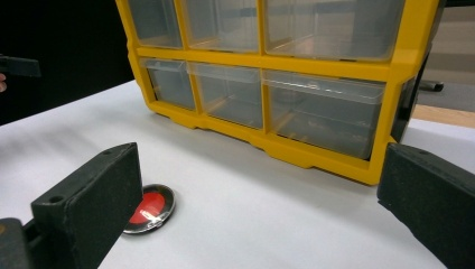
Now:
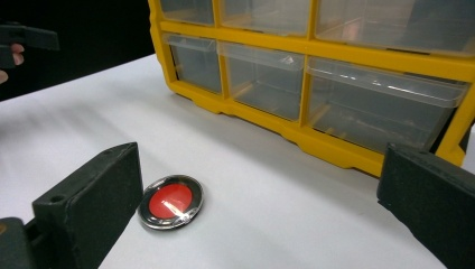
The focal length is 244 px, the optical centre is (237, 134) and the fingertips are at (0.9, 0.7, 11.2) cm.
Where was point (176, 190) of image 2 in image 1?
[150, 198]
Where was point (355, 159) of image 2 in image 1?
[315, 159]
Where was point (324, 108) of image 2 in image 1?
[288, 116]
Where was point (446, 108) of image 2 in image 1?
[374, 104]
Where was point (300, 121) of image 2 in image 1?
[264, 128]
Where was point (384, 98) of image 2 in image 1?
[330, 101]
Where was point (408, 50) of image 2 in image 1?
[340, 59]
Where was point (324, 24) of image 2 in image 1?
[274, 41]
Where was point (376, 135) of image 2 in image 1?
[333, 136]
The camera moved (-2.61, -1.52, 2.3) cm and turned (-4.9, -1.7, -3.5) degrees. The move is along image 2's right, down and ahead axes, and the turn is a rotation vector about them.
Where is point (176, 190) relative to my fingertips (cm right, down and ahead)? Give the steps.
Same point in image 1: (150, 198)
Lens distortion: small
Corrected for the turn = (150, 198) rotated by (4.9, 1.7, 3.5) degrees = (157, 171)
Shift in x = 157 - 176 = -19 px
Pixels from centre = 157 - 237 = -80 px
Depth = (focal length · move right - pixels from centre · move ahead) / shift = (244 · (-2.61) - (-80) · 2.3) / (-19) = (-636.84 - (-184)) / (-19) = -452.84 / (-19) = 23.8 cm
Right of the camera = (x - centre x) · depth / focal length = (176 - 237) · 23.8 / 244 = -6.0 cm
Down from the camera = (y - centre y) · depth / focal length = (190 - 134) · 23.8 / 244 = 5.5 cm
From the fingertips = (right, down, depth) - fingertips = (-6.0, 5.5, 23.8) - (0.9, 0.7, 11.2) = (-6.9, 4.8, 12.6) cm
If I closed now, would that point be between the fingertips? no
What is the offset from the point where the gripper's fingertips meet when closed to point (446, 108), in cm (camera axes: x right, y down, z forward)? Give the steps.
Same point in image 1: (374, 104)
Lens distortion: small
Corrected for the turn = (374, 104) rotated by (4.9, 1.7, 3.5) degrees = (388, 91)
Shift in x = 388 - 446 = -58 px
Pixels from centre = 388 - 237 = 151 px
Depth = (focal length · move right - pixels from centre · move ahead) / shift = (244 · (-2.61) - 151 · 2.3) / (-58) = (-636.84 - 347.3) / (-58) = -984.14 / (-58) = 17.0 cm
Right of the camera = (x - centre x) · depth / focal length = (446 - 237) · 17.0 / 244 = 14.6 cm
Down from the camera = (y - centre y) · depth / focal length = (108 - 134) · 17.0 / 244 = -1.8 cm
From the fingertips = (right, down, depth) - fingertips = (14.6, -1.8, 17.0) - (0.9, 0.7, 11.2) = (13.7, -2.5, 5.8) cm
If I closed now, would that point be between the fingertips? no
